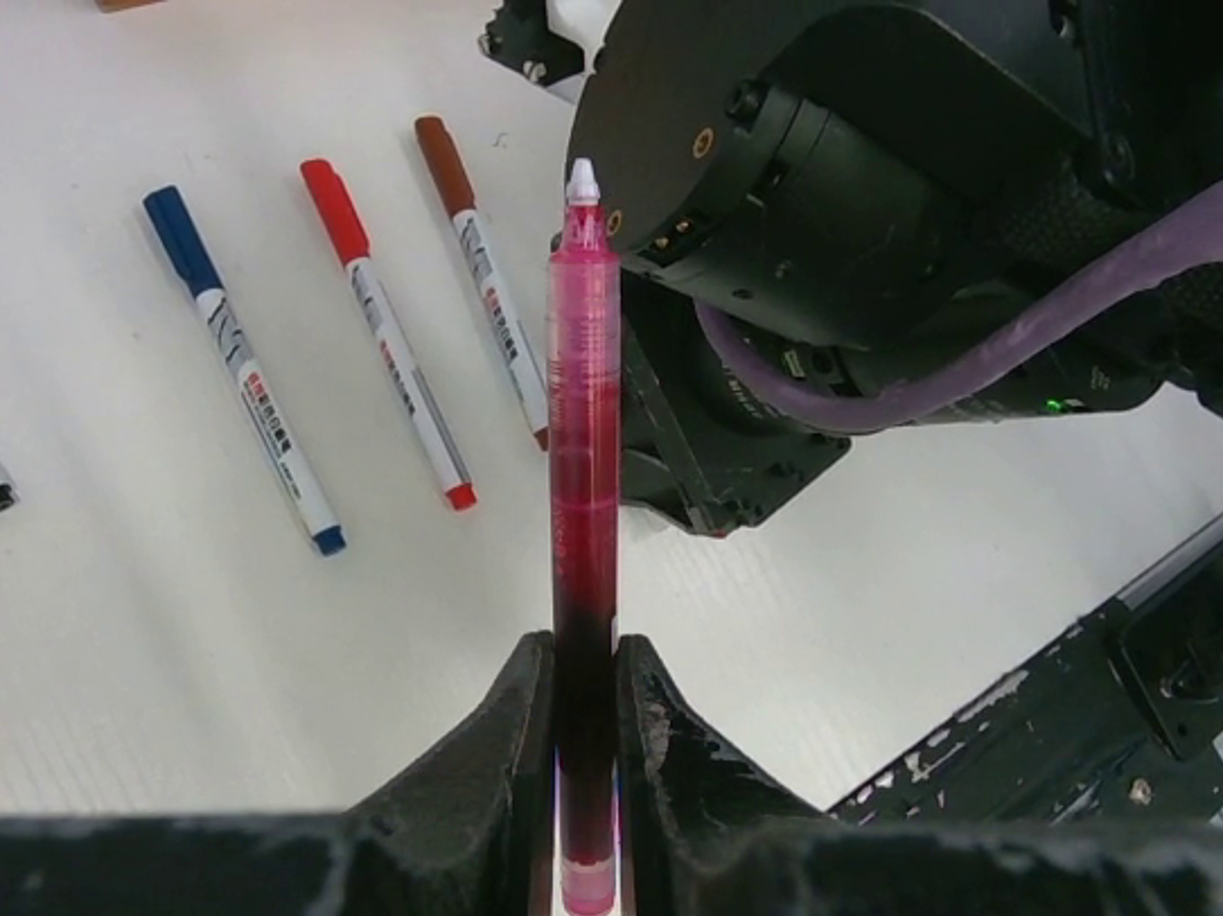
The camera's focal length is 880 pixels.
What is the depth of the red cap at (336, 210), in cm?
33.2
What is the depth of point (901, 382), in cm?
17.5
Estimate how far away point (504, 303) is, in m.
0.338
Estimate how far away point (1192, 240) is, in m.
0.119
